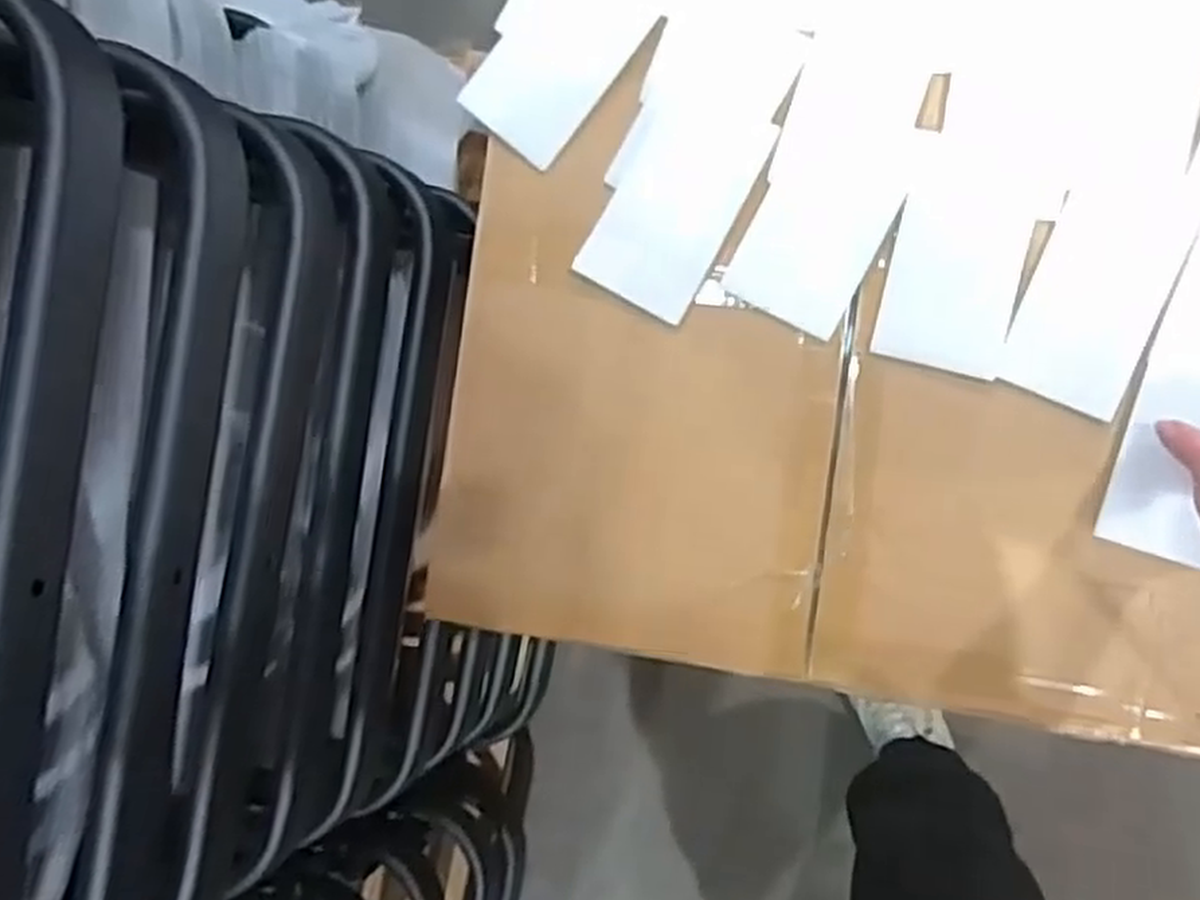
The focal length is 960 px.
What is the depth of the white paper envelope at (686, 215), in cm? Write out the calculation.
Edges: (726, 107), (627, 303)
Real span ≈ 14.3 cm
Span in pixels = sqrt((726 - 627)^2 + (303 - 107)^2) = 220 px
Depth = focal length * real span / span in pixels = 960 * 14.3 / 220 = 62.4 cm
